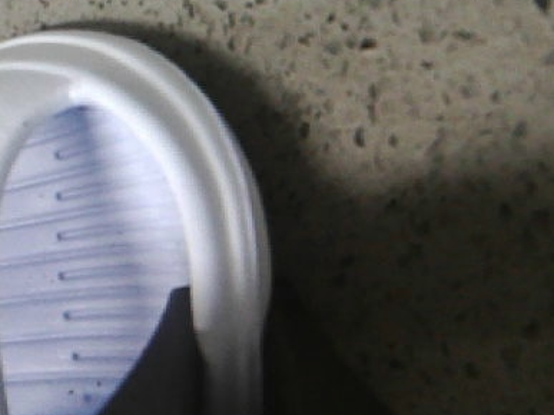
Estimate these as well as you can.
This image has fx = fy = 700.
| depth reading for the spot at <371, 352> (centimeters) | 12.0 |
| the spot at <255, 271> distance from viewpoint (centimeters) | 10.6 |
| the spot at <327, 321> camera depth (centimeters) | 12.4 |
